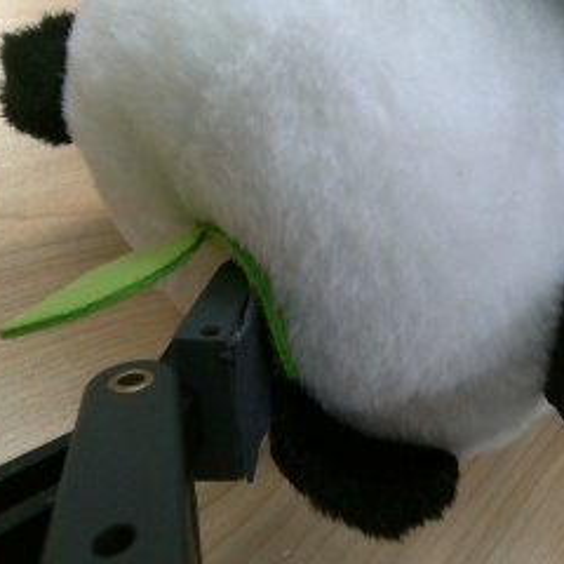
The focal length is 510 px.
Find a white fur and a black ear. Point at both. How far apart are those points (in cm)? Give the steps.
White fur: at (391, 135), depth ≈ 7.7 cm
Black ear: at (374, 482), depth ≈ 8.4 cm
Offset across the image ≈ 5.5 cm
Depth offset = 8.4 − 7.7 = 0.7 cm
Straight-line distance = √(offset across the image² + depth offset²) = √(5.5² + 0.7²) = 5.5 cm
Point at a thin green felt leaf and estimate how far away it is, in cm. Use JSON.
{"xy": [132, 276], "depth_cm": 8.4}
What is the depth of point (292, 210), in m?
0.079
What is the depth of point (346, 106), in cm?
7.6
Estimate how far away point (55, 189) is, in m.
0.164
